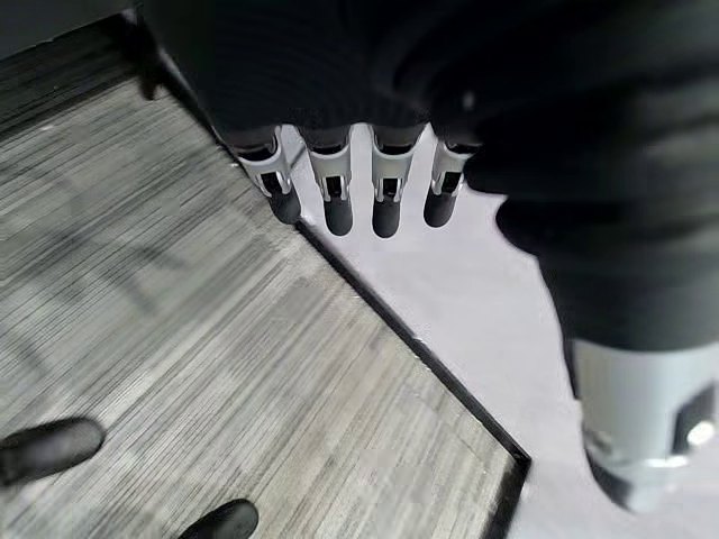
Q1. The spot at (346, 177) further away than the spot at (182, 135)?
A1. No

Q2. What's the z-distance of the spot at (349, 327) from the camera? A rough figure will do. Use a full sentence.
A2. Along the camera's viewing axis, the spot at (349, 327) is 72cm out.

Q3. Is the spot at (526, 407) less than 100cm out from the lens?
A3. Yes

